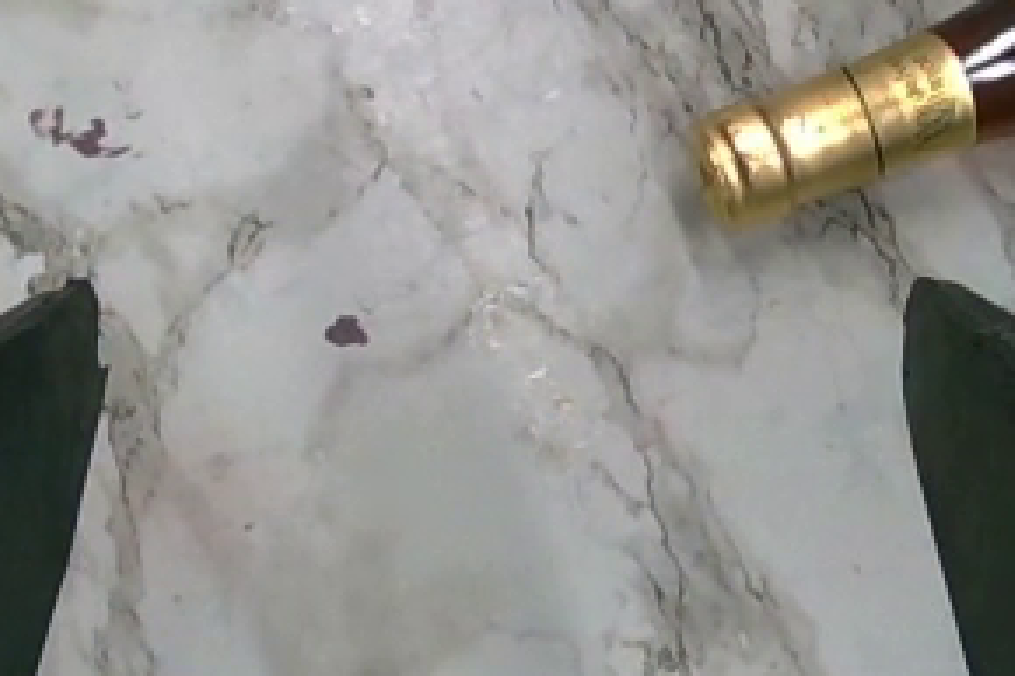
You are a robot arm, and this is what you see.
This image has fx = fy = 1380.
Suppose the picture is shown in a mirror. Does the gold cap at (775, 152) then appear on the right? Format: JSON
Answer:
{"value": "no"}
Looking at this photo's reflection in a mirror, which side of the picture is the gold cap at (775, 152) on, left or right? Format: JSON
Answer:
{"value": "left"}
